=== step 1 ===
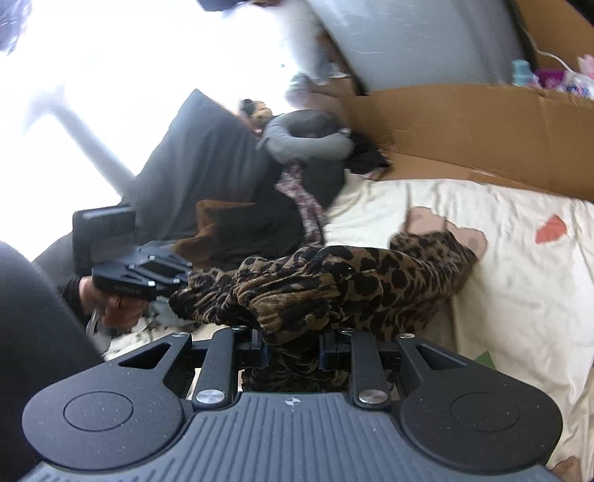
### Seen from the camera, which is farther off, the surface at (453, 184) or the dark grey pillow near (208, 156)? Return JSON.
{"result": "dark grey pillow near (208, 156)"}

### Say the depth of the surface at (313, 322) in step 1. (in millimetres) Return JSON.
{"result_mm": 107}

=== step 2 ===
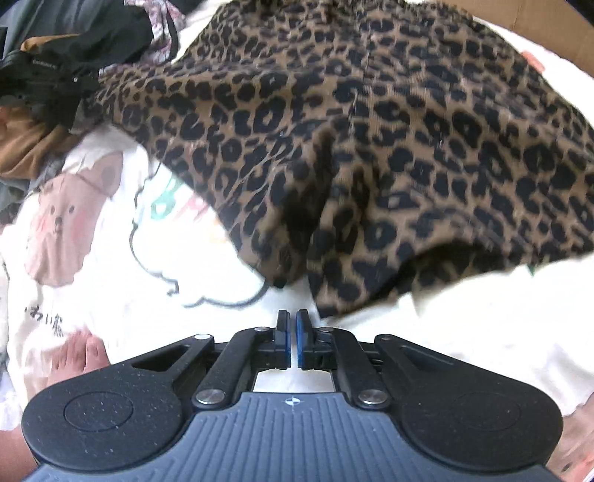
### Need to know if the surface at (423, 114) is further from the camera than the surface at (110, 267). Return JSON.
{"result": false}

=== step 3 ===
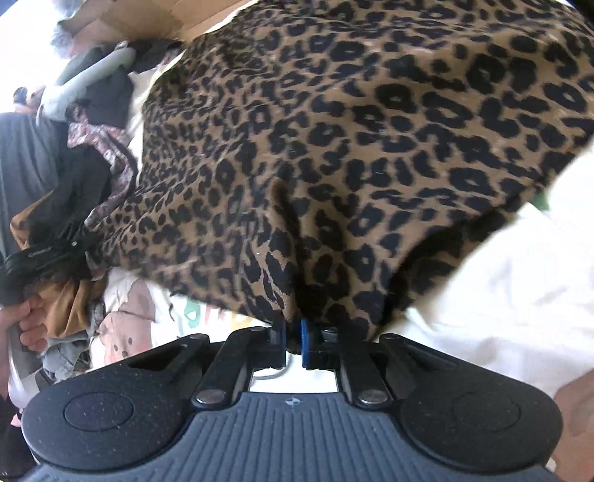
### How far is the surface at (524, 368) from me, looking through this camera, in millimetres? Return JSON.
{"result_mm": 122}

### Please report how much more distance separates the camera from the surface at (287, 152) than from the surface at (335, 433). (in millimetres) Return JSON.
{"result_mm": 143}

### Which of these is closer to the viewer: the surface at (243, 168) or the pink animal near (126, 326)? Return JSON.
{"result": "surface at (243, 168)"}

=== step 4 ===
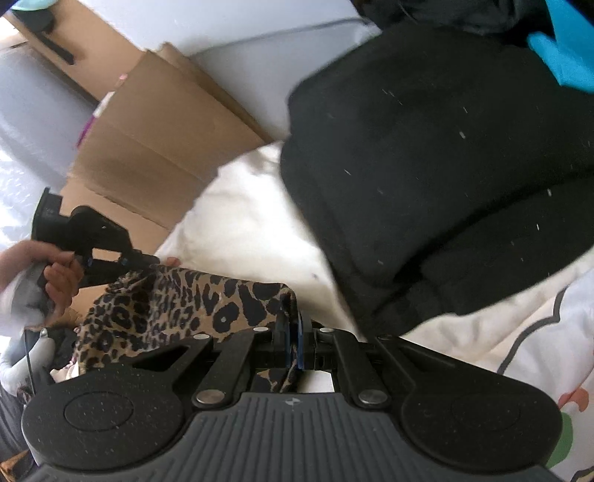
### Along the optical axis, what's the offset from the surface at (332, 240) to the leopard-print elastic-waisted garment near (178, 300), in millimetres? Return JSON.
{"result_mm": 94}

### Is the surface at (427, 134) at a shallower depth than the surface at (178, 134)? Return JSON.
{"result": true}

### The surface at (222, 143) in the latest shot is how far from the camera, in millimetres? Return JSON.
{"result_mm": 324}

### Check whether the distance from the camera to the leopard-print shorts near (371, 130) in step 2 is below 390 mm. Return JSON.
{"result": true}

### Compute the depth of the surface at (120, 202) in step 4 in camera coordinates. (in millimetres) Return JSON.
{"result_mm": 357}

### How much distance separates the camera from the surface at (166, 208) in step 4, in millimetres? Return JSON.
{"result_mm": 388}

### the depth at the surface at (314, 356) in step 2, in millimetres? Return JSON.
{"result_mm": 91}

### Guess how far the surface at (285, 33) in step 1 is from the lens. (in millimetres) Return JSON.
{"result_mm": 608}

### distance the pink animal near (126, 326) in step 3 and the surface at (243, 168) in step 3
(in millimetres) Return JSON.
{"result_mm": 277}

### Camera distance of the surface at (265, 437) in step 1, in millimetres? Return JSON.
{"result_mm": 46}

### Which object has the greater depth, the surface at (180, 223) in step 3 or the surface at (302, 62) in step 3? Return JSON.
{"result": "surface at (180, 223) in step 3"}

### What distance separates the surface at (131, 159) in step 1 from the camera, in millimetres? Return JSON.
{"result_mm": 792}

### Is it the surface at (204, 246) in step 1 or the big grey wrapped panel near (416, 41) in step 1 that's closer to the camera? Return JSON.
{"result": "big grey wrapped panel near (416, 41) in step 1"}

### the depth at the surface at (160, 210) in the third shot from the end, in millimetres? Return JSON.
{"result_mm": 209}

